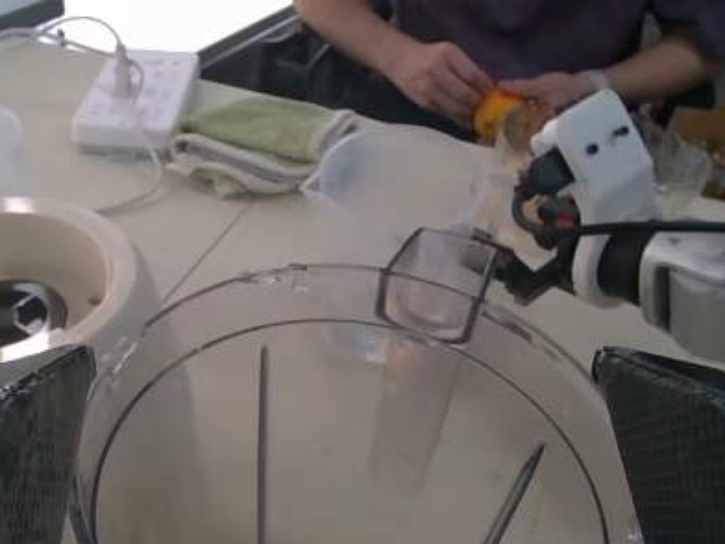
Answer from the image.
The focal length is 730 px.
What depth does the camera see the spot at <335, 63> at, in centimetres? 110.2 centimetres
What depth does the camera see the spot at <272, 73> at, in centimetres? 105.2 centimetres
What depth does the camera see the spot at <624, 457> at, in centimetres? 9.9 centimetres
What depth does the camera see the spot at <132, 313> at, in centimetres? 24.2 centimetres
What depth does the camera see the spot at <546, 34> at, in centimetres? 99.6 centimetres
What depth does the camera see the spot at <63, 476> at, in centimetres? 8.3 centimetres
